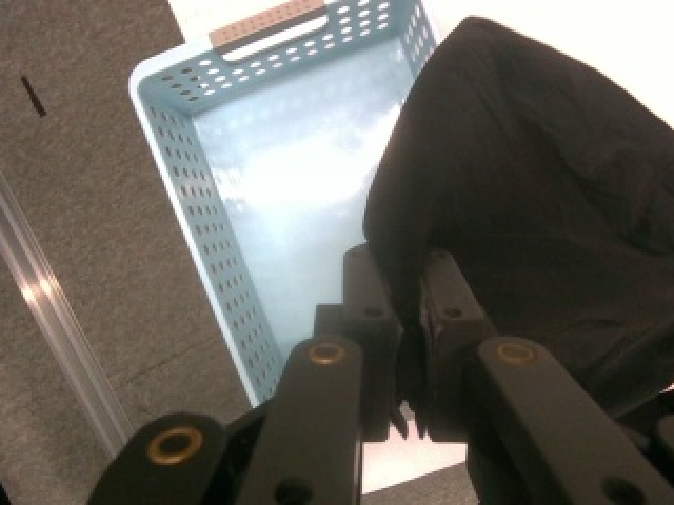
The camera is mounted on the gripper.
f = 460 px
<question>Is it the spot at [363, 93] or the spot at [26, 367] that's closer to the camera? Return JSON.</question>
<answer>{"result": "spot at [363, 93]"}</answer>
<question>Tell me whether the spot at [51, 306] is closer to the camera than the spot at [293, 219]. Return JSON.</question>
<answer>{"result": false}</answer>
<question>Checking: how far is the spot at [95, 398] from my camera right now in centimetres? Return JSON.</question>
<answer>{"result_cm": 107.5}</answer>
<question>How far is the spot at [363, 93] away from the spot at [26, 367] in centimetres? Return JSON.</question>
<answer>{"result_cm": 109.7}</answer>
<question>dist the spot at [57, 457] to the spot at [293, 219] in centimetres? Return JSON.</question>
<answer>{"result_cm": 107.4}</answer>
